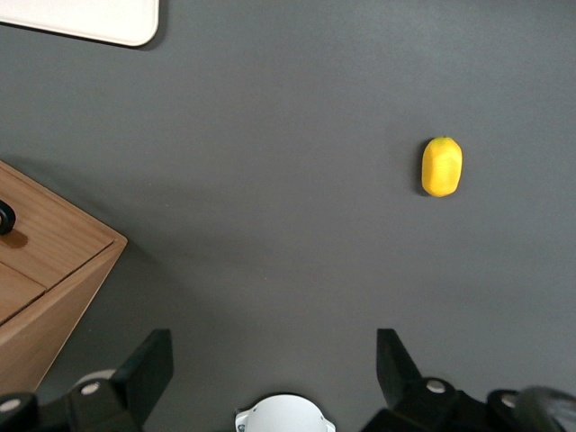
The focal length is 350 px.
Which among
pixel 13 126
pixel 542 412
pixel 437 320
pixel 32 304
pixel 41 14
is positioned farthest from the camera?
pixel 437 320

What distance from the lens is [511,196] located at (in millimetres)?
510

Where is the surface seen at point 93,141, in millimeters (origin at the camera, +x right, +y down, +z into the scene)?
(-278, -105, 481)

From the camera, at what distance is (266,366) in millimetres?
609

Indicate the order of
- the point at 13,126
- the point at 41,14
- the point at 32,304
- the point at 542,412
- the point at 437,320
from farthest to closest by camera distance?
the point at 437,320
the point at 13,126
the point at 41,14
the point at 32,304
the point at 542,412

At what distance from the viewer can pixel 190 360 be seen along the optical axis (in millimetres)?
603

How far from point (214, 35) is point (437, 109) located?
0.310m

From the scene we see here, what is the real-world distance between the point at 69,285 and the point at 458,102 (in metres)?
0.536

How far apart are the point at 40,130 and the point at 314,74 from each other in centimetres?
38.4

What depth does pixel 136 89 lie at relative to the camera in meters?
0.459

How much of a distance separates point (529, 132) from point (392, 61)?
0.220 meters

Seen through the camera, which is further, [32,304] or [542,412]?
[32,304]

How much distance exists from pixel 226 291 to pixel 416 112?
39.1 cm

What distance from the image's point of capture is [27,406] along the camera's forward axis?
0.318 feet

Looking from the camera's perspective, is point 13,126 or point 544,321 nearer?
point 13,126

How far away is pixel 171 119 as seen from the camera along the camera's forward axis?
47.2 cm

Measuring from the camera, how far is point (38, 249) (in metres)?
0.399

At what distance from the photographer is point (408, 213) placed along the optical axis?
0.518 metres

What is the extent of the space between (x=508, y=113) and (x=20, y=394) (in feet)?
1.846

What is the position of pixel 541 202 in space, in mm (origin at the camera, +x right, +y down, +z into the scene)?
(372, -22, 513)

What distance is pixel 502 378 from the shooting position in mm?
622

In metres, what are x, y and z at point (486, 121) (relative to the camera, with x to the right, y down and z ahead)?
(0.268, -0.131, 0.475)
